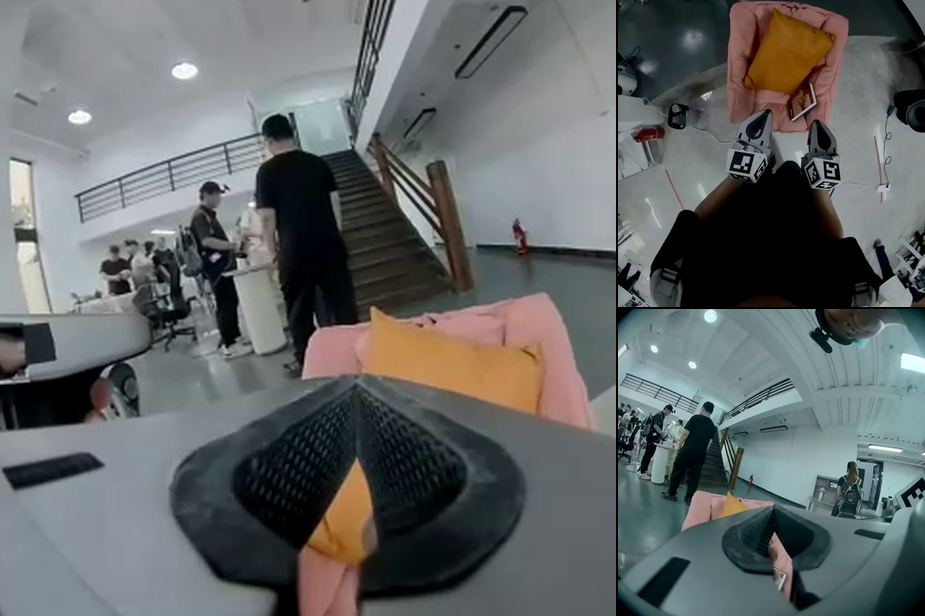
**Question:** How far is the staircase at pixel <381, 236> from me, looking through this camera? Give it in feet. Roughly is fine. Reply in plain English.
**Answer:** About 11 feet.

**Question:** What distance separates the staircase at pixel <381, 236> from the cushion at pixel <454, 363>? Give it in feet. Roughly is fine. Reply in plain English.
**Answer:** Straight line: 10 feet.

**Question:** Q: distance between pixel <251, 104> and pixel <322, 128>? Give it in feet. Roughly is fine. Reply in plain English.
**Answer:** Roughly 6 feet in a straight line.

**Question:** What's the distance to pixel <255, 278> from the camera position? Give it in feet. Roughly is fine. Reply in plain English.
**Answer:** Estimated at 8 feet.

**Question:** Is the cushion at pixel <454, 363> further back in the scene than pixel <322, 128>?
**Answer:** no

